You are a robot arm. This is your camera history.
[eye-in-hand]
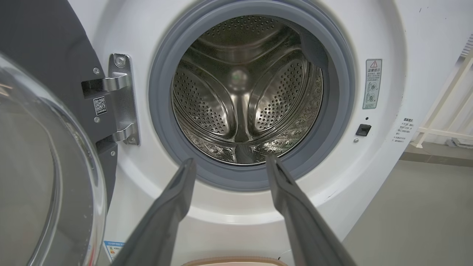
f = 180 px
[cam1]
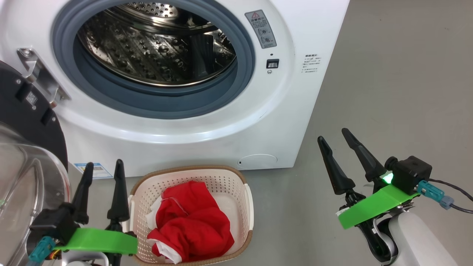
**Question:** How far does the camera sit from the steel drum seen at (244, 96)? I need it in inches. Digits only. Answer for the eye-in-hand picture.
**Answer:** 23.0

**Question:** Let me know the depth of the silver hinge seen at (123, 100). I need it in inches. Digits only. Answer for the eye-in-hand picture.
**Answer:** 9.7

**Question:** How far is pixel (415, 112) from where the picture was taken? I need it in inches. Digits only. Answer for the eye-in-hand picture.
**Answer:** 10.9

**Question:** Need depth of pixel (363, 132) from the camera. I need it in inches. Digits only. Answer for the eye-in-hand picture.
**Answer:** 12.1

